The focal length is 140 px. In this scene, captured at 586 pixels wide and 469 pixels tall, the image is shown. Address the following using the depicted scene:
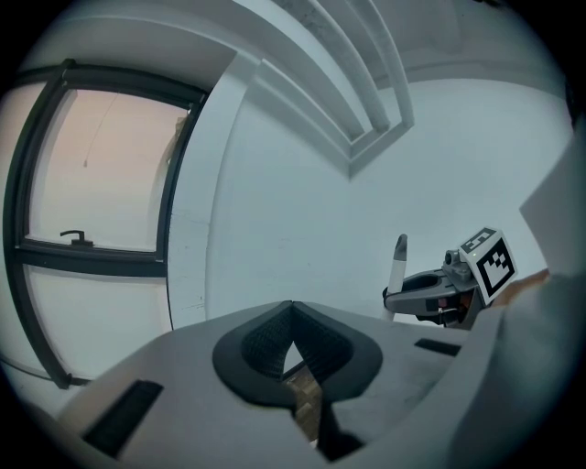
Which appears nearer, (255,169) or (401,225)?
(255,169)

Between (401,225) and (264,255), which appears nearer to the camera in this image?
(264,255)

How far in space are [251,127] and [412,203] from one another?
100.1 cm

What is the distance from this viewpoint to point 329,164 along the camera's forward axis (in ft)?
2.696

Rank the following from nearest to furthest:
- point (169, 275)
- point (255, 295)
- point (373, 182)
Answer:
point (169, 275) → point (255, 295) → point (373, 182)

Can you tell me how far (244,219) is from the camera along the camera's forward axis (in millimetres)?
482

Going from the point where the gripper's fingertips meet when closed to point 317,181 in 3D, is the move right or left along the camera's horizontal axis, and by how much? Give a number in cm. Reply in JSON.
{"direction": "right", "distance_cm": 13.0}

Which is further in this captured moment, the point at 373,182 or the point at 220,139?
the point at 373,182

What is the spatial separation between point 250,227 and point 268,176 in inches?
8.68

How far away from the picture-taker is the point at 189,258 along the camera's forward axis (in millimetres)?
326

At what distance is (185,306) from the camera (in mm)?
318

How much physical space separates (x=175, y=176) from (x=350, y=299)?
1284 mm

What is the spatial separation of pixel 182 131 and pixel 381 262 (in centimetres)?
134.5

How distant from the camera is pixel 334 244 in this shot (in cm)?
95.4

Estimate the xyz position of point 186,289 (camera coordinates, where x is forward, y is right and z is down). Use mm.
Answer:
(322, -303, 154)

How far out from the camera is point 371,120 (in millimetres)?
780

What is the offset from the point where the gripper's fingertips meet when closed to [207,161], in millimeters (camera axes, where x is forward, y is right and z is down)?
(218, -249, -260)

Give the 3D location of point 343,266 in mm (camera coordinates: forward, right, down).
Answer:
(1019, 392, 242)

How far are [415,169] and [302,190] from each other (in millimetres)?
814

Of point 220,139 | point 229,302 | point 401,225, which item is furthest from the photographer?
point 401,225

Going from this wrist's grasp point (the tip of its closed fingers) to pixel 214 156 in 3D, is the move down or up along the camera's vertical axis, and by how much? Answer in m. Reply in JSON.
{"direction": "up", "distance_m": 0.282}

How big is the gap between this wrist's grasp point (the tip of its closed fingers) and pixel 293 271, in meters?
0.592

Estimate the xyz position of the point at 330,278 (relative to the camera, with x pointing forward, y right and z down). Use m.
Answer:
(0.977, 0.281, 0.326)

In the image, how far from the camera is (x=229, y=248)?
1.485 feet

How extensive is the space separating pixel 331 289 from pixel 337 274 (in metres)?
0.123

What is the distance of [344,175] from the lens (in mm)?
982

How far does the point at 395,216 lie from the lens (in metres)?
0.800
